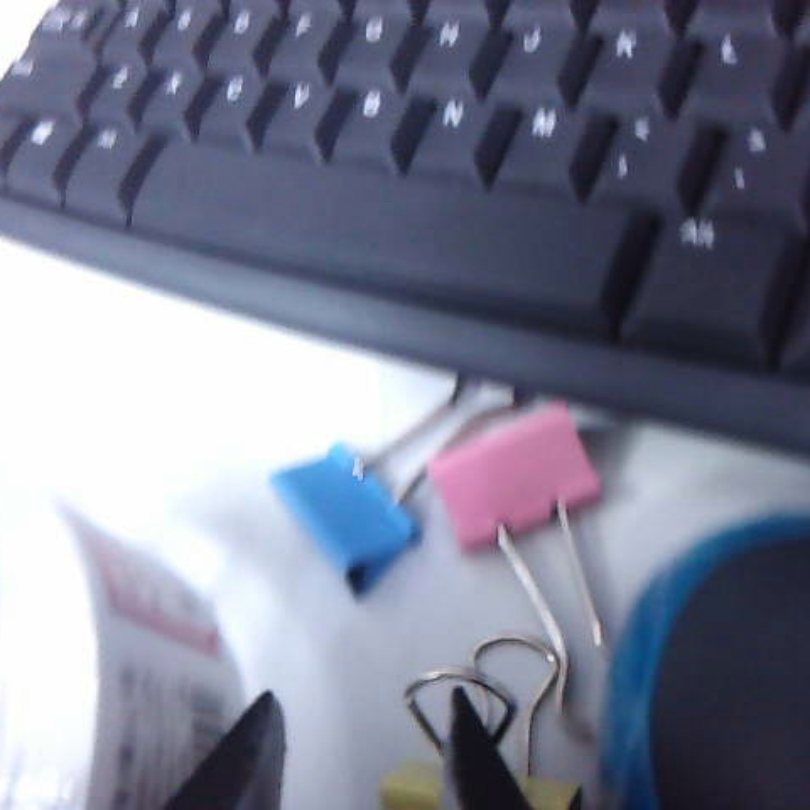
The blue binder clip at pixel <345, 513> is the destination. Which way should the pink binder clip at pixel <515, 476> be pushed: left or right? Left
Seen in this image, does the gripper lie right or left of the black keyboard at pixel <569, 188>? Left
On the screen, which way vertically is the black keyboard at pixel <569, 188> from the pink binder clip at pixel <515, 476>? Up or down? Up
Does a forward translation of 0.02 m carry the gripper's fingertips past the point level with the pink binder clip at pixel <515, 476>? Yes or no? No
